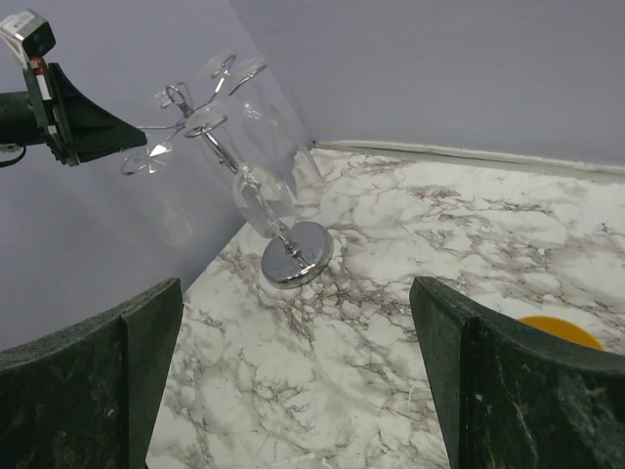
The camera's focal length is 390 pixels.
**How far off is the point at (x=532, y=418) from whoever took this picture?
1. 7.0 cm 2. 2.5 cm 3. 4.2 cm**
1

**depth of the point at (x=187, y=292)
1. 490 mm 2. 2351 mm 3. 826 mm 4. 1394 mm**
3

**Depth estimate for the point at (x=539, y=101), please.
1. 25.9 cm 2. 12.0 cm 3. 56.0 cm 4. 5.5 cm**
3

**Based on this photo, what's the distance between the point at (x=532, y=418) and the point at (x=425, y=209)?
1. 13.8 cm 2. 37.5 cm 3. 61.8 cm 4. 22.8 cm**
3

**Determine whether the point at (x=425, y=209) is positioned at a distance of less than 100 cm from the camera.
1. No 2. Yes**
2

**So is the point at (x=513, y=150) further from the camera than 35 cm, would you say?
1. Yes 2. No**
1

